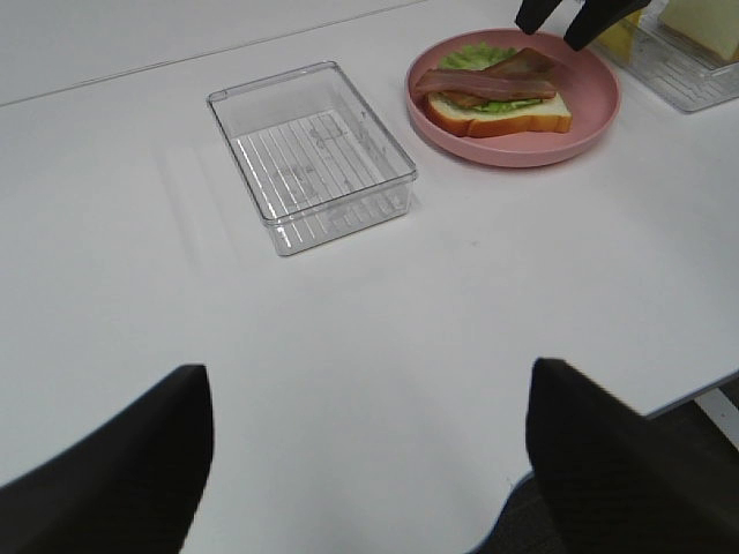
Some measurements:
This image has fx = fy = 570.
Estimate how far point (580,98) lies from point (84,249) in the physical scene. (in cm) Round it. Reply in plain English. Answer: The straight-line distance between point (84,249) and point (580,98) is 49 cm.
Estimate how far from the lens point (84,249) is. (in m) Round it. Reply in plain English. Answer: In this image, the depth of point (84,249) is roughly 0.48 m.
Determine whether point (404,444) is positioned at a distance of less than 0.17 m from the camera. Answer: No
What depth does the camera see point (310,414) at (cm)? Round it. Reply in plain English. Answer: The z-distance from the camera to point (310,414) is 38 cm.
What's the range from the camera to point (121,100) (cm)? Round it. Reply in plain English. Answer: Relative to the camera, point (121,100) sits at a depth of 62 cm.
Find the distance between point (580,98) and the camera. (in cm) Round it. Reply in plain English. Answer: The distance between the lens and point (580,98) is 58 cm.
